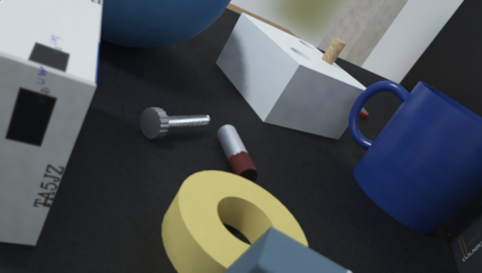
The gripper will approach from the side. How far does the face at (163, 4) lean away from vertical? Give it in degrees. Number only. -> 19
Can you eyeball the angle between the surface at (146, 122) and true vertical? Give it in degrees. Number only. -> 0
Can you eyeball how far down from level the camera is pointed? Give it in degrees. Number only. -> 24
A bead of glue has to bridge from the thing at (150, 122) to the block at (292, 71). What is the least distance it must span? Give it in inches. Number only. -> 4
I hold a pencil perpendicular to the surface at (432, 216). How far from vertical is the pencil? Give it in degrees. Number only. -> 87
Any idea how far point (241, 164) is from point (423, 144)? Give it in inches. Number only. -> 6
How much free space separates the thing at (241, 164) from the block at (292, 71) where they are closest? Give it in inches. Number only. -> 3
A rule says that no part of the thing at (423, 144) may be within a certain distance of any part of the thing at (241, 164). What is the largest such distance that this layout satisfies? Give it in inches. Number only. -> 5
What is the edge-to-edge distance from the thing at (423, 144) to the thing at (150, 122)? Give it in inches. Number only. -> 6
